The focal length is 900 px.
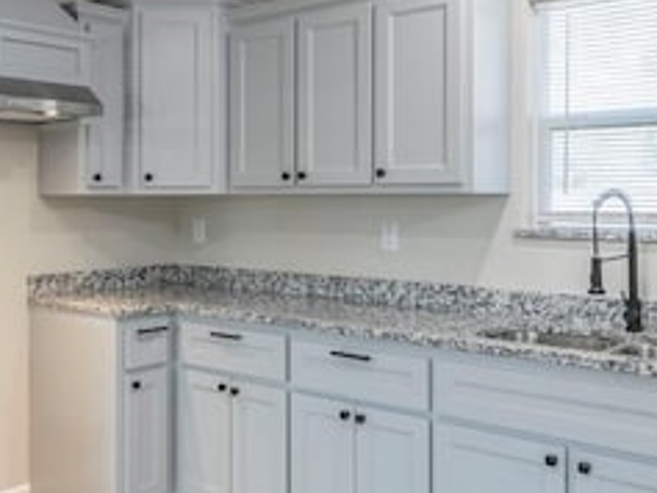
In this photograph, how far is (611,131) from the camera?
3270mm

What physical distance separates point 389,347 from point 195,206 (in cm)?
177

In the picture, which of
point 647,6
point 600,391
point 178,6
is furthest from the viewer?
point 178,6

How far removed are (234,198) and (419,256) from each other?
1.05 meters

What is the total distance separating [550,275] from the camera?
10.9 ft

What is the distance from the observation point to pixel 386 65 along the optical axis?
3.39 m

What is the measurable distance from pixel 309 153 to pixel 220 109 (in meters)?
0.51

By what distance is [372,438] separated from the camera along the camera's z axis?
10.1ft

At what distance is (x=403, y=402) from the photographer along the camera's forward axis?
298cm

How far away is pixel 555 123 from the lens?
337 cm

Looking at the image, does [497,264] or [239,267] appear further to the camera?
[239,267]

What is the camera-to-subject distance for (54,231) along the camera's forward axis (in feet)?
12.9

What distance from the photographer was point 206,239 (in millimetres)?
4413

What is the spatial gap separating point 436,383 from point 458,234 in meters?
0.82

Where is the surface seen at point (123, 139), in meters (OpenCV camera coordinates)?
(-0.89, -0.46, 3.82)

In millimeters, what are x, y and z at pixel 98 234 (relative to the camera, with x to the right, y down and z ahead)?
(-1082, -59, 4121)

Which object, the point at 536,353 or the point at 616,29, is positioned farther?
the point at 616,29

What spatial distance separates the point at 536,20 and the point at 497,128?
1.39 ft

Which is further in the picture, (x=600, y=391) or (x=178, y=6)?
(x=178, y=6)

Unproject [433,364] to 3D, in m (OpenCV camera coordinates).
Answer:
(0.32, 0.37, 2.92)

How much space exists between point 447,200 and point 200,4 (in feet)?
4.46

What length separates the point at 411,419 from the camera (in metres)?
2.97

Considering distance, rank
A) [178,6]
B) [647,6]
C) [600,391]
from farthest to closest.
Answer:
[178,6] → [647,6] → [600,391]
